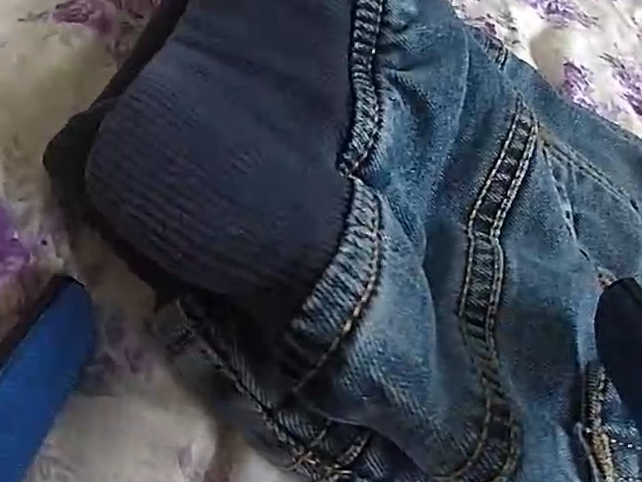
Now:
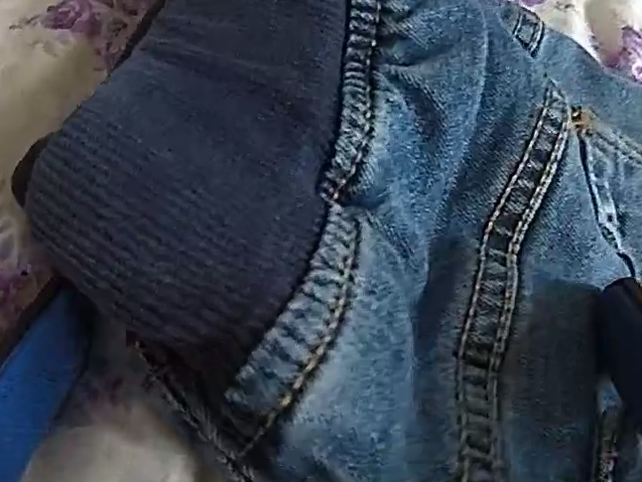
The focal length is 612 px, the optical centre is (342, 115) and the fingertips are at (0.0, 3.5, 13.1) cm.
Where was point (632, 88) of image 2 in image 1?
[579, 112]
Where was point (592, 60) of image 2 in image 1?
[546, 84]
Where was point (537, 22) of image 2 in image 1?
[500, 47]
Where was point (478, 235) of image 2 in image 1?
[464, 220]
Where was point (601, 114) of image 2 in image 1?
[555, 130]
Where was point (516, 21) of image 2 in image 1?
[485, 44]
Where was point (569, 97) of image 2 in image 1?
[531, 110]
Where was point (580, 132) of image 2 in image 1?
[541, 142]
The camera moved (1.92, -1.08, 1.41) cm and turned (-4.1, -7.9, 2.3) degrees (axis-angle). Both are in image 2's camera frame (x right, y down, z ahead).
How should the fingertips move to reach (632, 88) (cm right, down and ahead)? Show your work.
Match in image 1: (579, 112)
Lens distortion: too large to triangulate
Estimated depth ~ 17.2 cm
Right of the camera ~ 8.9 cm
Down from the camera ~ -0.8 cm
From the fingertips = (right, down, depth) - fingertips = (8.9, -0.8, 17.2) - (0.0, 3.5, 13.1) = (8.9, -4.3, 4.1) cm
Between the fingers? no
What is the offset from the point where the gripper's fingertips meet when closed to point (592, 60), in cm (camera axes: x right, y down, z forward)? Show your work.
Match in image 1: (546, 84)
Lens distortion: too large to triangulate
Estimated depth ~ 16.7 cm
Right of the camera ~ 7.3 cm
Down from the camera ~ -1.6 cm
From the fingertips = (right, down, depth) - fingertips = (7.3, -1.6, 16.7) - (0.0, 3.5, 13.1) = (7.3, -5.1, 3.6) cm
Between the fingers? no
